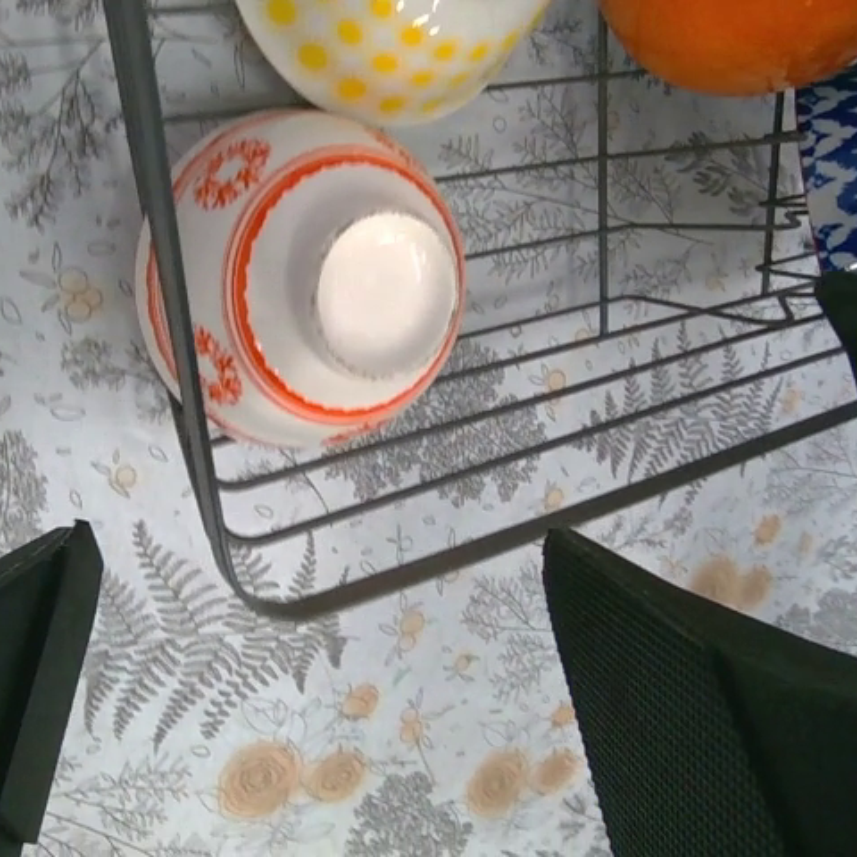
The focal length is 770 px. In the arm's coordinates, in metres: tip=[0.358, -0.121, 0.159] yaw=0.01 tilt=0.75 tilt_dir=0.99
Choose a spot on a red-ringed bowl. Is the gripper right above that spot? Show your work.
Red-ringed bowl: at (302, 275)
Where the gripper would land: (131, 392)
Offset right in the image ≈ 0.029 m
Offset up in the image ≈ 0.045 m
Image right, in the arm's axes = (cos(yaw), sin(yaw)) = (cos(0.01), sin(0.01)) = (1.000, 0.010)
Image up, in the arm's axes = (-sin(yaw), cos(yaw)) = (-0.010, 1.000)
Move = offset right × image right + offset up × image up = 0.029 × (1.000, 0.010) + 0.045 × (-0.010, 1.000) = (0.029, 0.045) m
Target = tip + move = (0.358, -0.121) + (0.029, 0.045) = (0.387, -0.076) m
Distance to move = √(0.029² + 0.045²) = 0.054 m
Lined up (within 0.02 m)? 0.054 ≥ 0.02, so no
